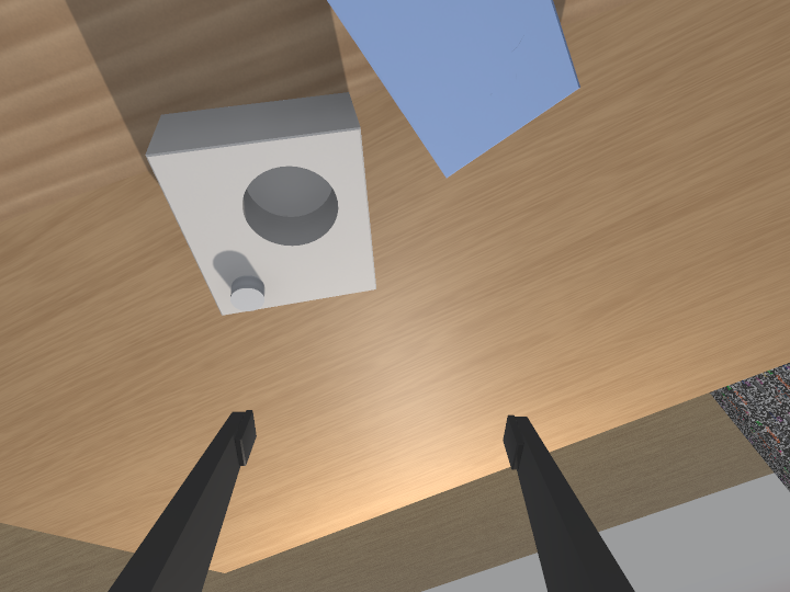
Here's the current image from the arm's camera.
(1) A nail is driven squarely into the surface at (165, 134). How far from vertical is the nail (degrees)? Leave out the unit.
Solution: 90
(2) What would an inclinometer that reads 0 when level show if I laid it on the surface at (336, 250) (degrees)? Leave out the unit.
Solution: 0
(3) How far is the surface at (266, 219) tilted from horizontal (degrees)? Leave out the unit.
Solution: 90
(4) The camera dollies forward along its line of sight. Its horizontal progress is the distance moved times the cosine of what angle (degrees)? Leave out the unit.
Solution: 44
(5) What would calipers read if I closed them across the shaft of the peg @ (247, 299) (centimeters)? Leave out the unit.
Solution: 1.2
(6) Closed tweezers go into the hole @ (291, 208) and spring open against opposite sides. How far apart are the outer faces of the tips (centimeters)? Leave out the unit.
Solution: 3.2
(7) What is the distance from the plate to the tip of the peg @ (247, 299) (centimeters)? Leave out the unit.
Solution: 0.7
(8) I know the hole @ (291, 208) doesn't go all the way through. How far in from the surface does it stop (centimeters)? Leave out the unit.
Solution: 1.8
